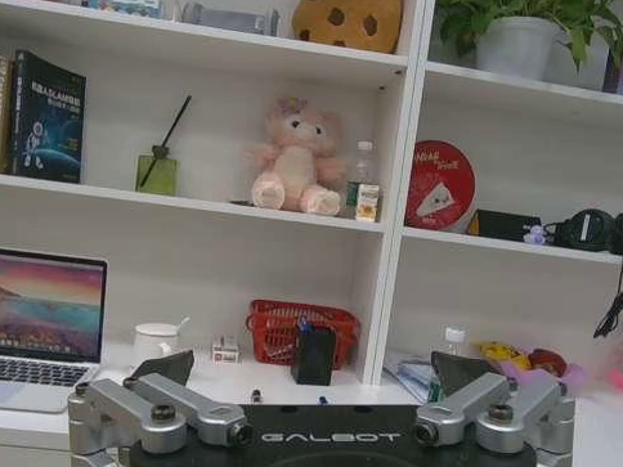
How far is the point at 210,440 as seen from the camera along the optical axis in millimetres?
119

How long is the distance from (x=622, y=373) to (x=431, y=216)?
656 millimetres

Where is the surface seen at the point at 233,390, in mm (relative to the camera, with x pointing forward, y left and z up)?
(934, 147, -296)

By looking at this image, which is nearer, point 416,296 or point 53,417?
point 53,417

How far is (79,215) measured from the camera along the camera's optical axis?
1.21 m

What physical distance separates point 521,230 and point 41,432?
110.1 centimetres

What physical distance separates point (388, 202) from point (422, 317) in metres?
0.41

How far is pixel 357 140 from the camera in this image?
128.2 cm

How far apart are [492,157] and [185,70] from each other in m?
0.81

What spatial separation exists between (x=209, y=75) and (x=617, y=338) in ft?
4.24

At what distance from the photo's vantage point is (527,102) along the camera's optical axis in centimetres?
119.9

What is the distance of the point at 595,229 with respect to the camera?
3.805ft

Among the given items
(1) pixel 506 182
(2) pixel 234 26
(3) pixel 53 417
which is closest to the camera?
(3) pixel 53 417

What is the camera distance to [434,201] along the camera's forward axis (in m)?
1.24

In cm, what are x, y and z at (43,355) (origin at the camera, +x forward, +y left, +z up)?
(91.3, 50.4, -23.0)

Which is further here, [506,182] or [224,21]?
[506,182]

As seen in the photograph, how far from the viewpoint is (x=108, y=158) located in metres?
1.21

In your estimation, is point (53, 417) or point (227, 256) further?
point (227, 256)

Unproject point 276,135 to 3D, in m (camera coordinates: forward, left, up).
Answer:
(1.182, 0.084, 0.229)

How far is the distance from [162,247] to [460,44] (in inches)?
34.62

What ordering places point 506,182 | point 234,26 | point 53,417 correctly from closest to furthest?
point 53,417
point 234,26
point 506,182

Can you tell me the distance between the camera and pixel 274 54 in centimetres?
106.6

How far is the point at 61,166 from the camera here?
112.9 centimetres
